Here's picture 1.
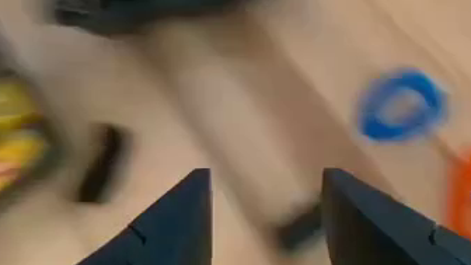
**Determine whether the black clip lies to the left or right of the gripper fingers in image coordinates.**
left

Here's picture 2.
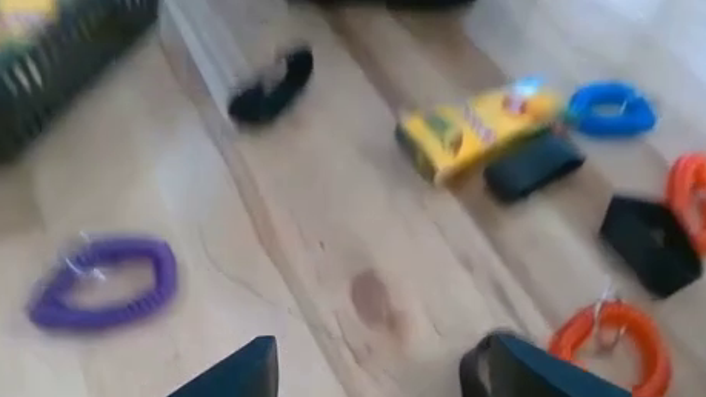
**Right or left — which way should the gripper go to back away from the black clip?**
left

